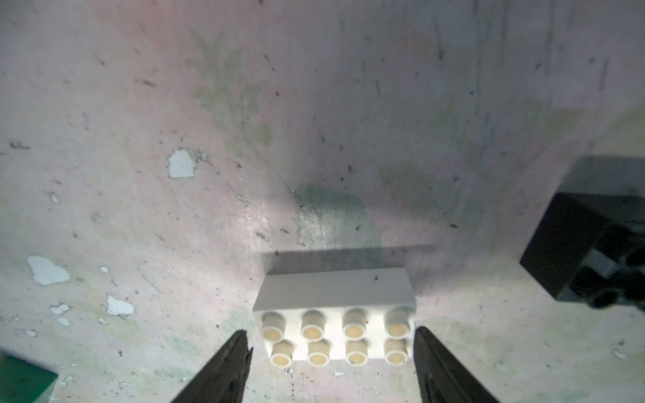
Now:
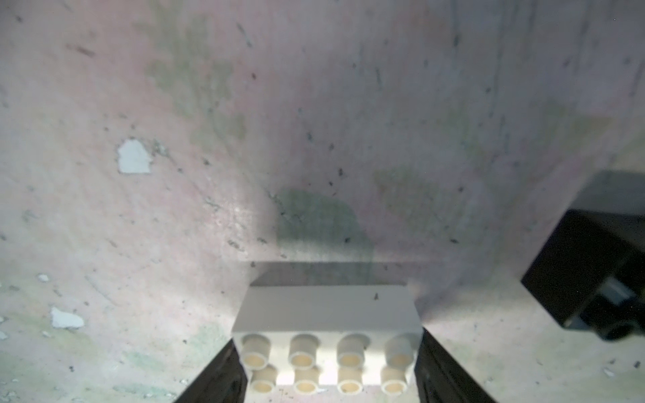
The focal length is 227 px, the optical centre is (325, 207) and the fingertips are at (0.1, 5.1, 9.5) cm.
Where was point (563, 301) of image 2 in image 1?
[555, 276]
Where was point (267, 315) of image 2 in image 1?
[284, 296]
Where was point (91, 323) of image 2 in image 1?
[140, 310]
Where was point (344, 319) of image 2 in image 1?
[348, 297]
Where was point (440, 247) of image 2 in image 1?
[441, 231]
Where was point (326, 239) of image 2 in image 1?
[339, 228]
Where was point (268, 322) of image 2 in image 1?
[284, 301]
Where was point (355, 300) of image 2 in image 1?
[358, 281]
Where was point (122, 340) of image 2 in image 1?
[164, 325]
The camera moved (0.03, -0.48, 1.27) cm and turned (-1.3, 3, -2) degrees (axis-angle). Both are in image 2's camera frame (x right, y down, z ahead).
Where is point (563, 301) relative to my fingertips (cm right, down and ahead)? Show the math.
Match in image 1: (555, 276)
Lens distortion: small
With the camera's turn undone = (555, 276) rotated by (1.3, -3, 2) degrees = (528, 275)
Shift in x = 528 − 563 = -35 px
Pixels from centre = 528 − 325 = 203 px
Depth = (focal length × move right − pixels from centre × move ahead) / shift = (227 × 0.03 − 203 × 1.27) / (-35) = (6.81 − 257.81) / (-35) = -251 / (-35) = 7.2 cm
Right of the camera ≈ 7.5 cm
Down from the camera ≈ 2.8 cm
From the fingertips = (right, down, depth) − fingertips = (7.5, 2.8, 7.2) − (0.1, 5.1, 9.5) = (7.4, -2.3, -2.3) cm
Between the fingers? no
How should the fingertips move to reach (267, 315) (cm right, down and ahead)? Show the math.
Match in image 1: (284, 296)
Lens distortion: small
With the camera's turn undone = (284, 296) rotated by (1.3, -3, 2) degrees = (269, 289)
Shift in y = 289 − 315 = -26 px
Pixels from centre = 289 − 207 = 82 px
Depth = (focal length × move down − pixels from centre × move ahead) / shift = (227 × (-0.48) − 82 × 1.27) / (-26) = (-108.96 − 104.14) / (-26) = -213.1 / (-26) = 8.2 cm
Right of the camera ≈ -2.1 cm
Down from the camera ≈ 3.6 cm
From the fingertips = (right, down, depth) − fingertips = (-2.1, 3.6, 8.2) − (0.1, 5.1, 9.5) = (-2.2, -1.5, -1.3) cm
Between the fingers? no
